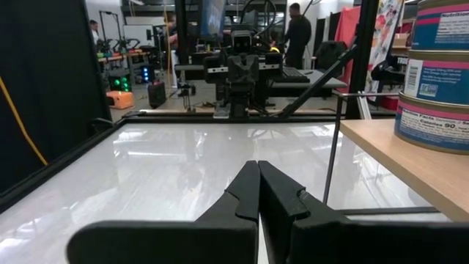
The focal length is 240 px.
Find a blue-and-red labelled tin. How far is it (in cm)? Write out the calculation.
Location: (432, 123)
Endpoints: (429, 148), (438, 103)
Apparent size = √((438 − 429)² + (148 − 103)²) = 46 px
Actual size ≈ 4.2 cm
Distance = focal length × actual size / apparent size = 240 × 4.2 / 46 = 21.9 cm
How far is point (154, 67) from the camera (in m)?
4.90
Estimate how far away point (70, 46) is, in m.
1.43
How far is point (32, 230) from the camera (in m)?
0.35
